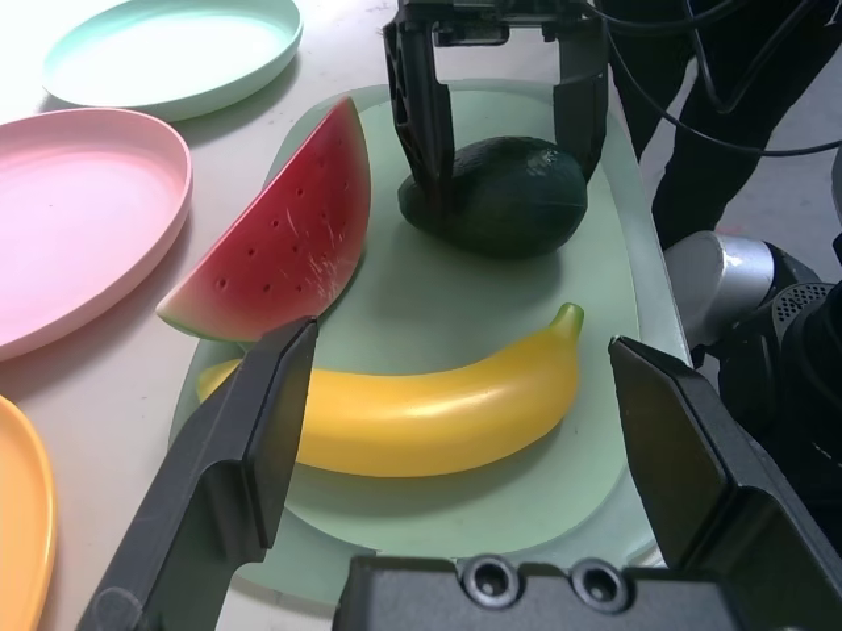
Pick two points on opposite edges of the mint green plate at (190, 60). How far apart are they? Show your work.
Actual span: about 18.0 cm
Endpoints: (45, 60), (290, 60)
Apparent span = 290 - 45 = 245 px
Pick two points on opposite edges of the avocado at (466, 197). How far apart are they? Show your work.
Actual span: about 9.1 cm
Endpoints: (399, 197), (586, 197)
Apparent span = 586 - 399 = 187 px
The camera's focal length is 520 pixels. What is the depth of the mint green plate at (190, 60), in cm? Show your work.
Depth = focal length * actual span / apparent span = 520 * 18.0 / 245 = 38.2 cm
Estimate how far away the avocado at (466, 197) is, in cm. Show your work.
Depth = focal length * actual span / apparent span = 520 * 9.1 / 187 = 25.3 cm
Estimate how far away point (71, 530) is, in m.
0.200
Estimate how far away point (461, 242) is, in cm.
25.6
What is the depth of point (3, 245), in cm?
28.9
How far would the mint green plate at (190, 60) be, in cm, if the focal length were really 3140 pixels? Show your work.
Depth = focal length * actual span / apparent span = 3140 * 18.0 / 245 = 230.7 cm
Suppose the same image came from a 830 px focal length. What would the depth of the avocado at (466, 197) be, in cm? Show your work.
Depth = focal length * actual span / apparent span = 830 * 9.1 / 187 = 40.4 cm
